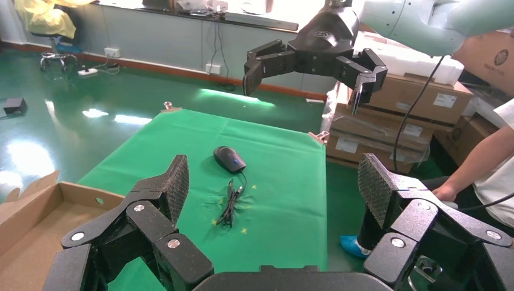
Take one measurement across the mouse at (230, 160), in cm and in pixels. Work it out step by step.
Physical size ≈ 9.5 cm
Edge pixels: (217, 147), (241, 171)
Size in the image = √((241 - 217)² + (171 - 147)²) = 34 px
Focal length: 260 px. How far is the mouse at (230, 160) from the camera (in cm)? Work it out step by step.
Distance = focal length · physical size / size in the image = 260 · 9.5 / 34 = 72.6 cm
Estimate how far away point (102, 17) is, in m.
2.821
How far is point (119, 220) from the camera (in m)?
0.101
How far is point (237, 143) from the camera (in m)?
0.755
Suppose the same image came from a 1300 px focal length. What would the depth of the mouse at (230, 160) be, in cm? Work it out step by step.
Distance = focal length · physical size / size in the image = 1300 · 9.5 / 34 = 363.2 cm
